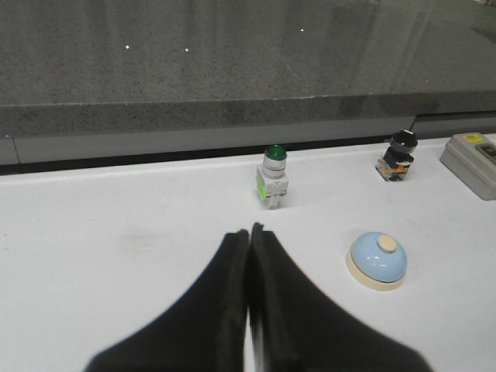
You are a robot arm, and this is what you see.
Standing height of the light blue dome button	43mm
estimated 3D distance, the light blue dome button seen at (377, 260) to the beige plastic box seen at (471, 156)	277mm
